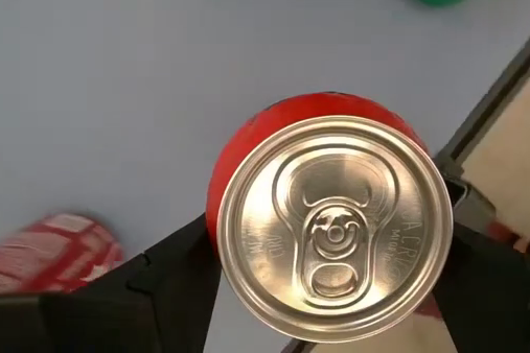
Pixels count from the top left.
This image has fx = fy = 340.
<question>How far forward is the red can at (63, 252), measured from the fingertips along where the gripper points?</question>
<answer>That'd be 5 cm.</answer>
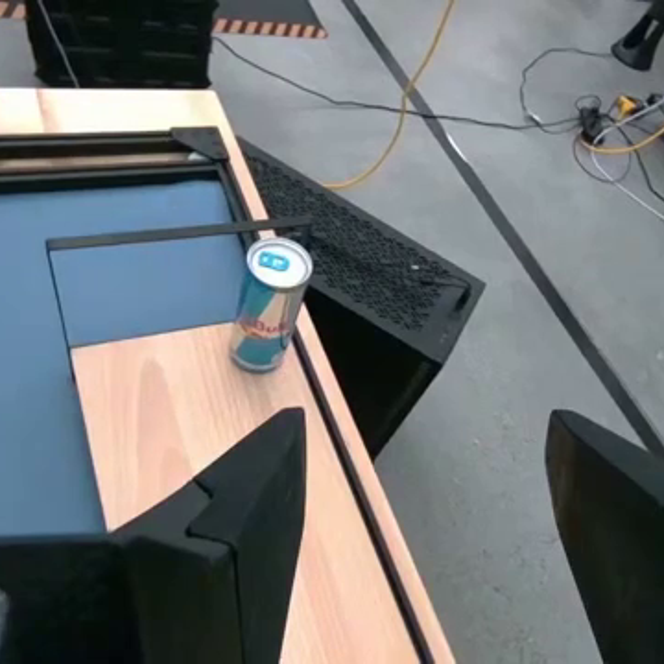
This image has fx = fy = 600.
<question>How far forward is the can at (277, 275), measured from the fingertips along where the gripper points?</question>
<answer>That'd be 36 cm.</answer>
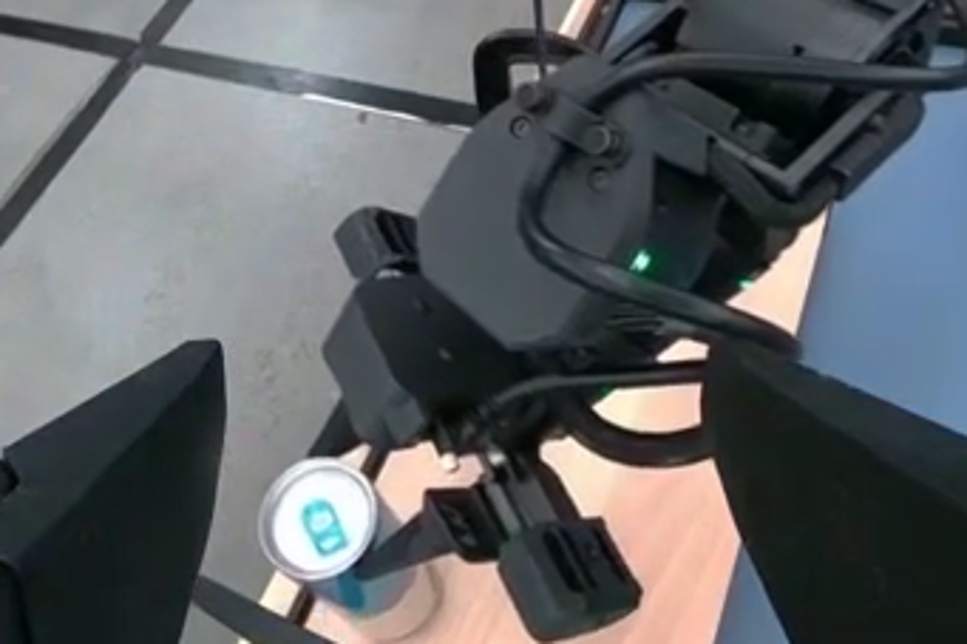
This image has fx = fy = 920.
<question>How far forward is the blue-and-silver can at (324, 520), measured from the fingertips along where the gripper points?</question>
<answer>That'd be 23 cm.</answer>
